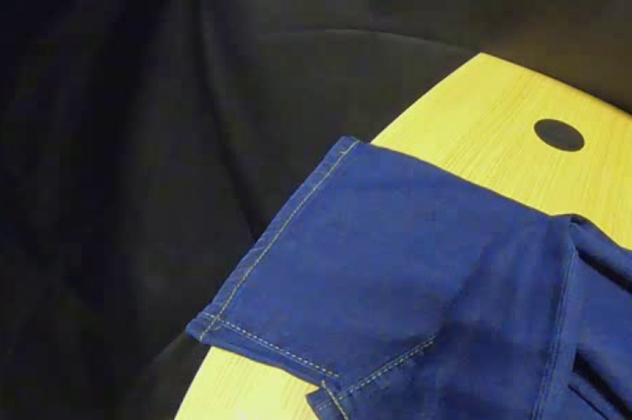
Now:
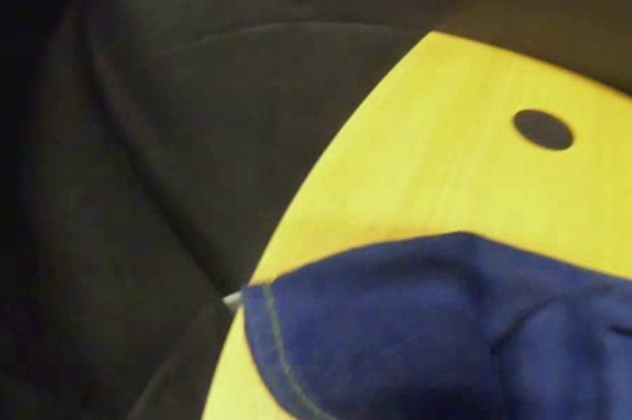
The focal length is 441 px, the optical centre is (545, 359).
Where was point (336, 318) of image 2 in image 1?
[373, 224]
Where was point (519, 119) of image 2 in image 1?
[540, 125]
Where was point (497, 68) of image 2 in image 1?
[530, 86]
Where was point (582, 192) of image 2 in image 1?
[584, 183]
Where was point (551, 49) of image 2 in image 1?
[576, 76]
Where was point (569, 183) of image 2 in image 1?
[573, 175]
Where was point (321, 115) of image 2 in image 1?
[383, 115]
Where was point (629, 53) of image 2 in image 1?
out of view
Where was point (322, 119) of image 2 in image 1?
[383, 119]
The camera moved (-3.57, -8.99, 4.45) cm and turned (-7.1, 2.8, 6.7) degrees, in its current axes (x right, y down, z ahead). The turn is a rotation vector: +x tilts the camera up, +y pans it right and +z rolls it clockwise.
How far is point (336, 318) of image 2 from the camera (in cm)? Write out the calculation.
Same point in image 1: (373, 224)
Lens distortion: too large to triangulate
Estimated depth ≈ 18.6 cm
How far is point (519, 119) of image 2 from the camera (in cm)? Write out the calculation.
Same point in image 1: (540, 125)
Lens distortion: too large to triangulate
Estimated depth ≈ 30.1 cm
